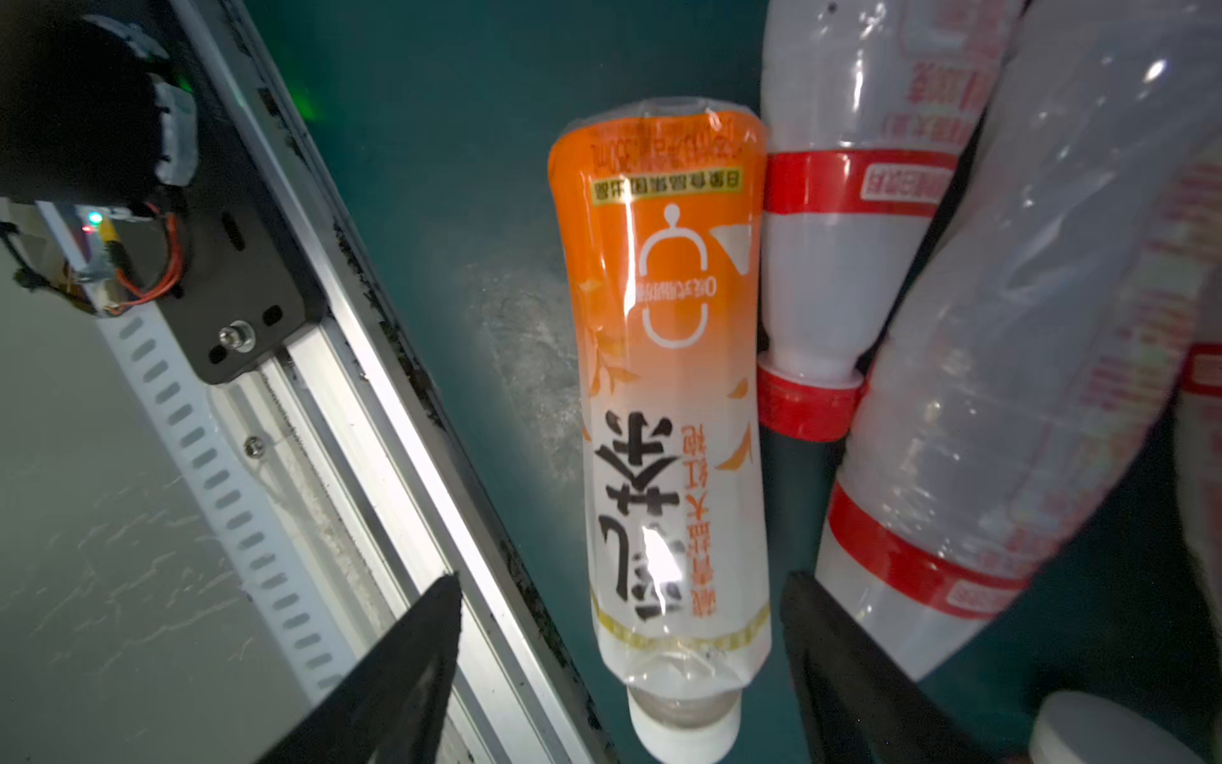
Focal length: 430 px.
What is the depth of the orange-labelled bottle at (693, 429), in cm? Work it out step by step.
Actual size ≈ 4.9 cm
Opposite edges: (582, 431), (759, 429)
Apparent size = √((759 - 582)² + (431 - 429)²) = 177 px
Distance from the camera = focal length · actual size / apparent size = 430 · 4.9 / 177 = 11.9 cm
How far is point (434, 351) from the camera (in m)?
0.183
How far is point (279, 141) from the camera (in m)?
0.174
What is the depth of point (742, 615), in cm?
12.0
